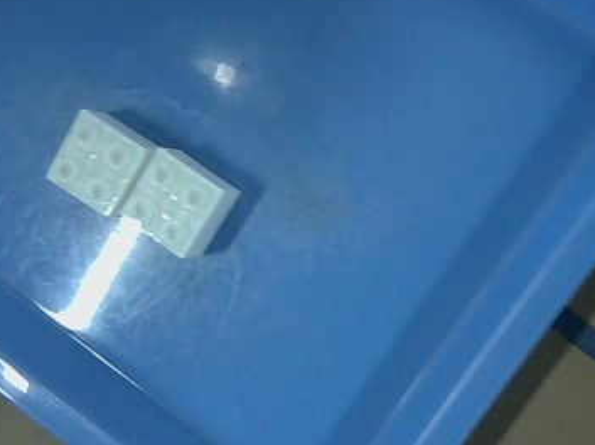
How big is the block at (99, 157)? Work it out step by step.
Real size ≈ 3.5 cm
Opposite edges: (77, 198), (120, 122)
Size in pixels = √((120 - 77)² + (198 - 122)²) = 87 px
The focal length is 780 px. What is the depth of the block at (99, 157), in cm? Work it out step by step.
Depth = focal length × real size / size in pixels = 780 × 3.5 / 87 = 31.4 cm
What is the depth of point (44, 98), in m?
0.333
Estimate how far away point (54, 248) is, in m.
0.337
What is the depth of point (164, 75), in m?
0.322
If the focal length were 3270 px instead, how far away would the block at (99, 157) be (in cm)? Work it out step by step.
Depth = focal length × real size / size in pixels = 3270 × 3.5 / 87 = 131.6 cm
